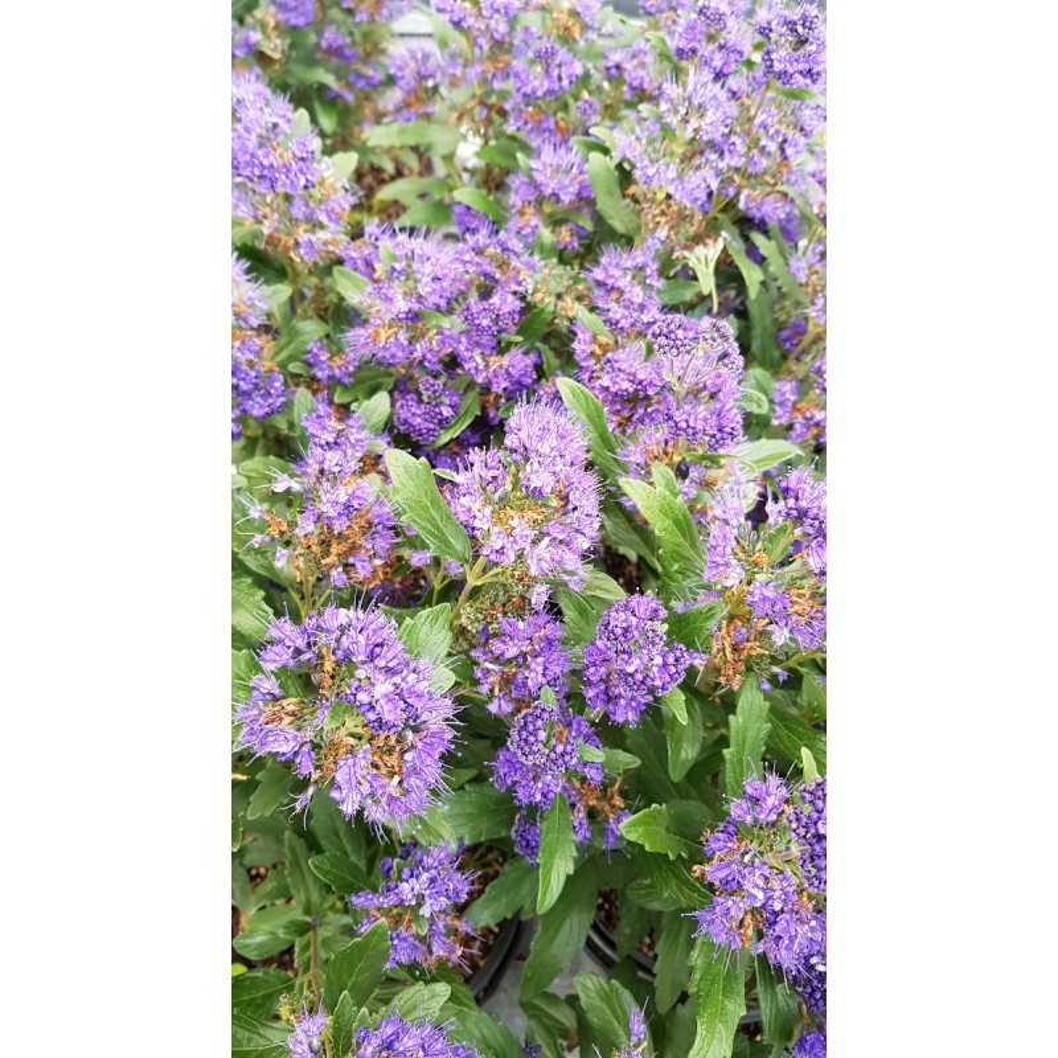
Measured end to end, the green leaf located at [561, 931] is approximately 5.7 cm.
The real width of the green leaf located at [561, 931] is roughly 1.8 cm.
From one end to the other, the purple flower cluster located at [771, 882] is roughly 7.6 cm.
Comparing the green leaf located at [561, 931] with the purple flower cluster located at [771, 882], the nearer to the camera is the purple flower cluster.
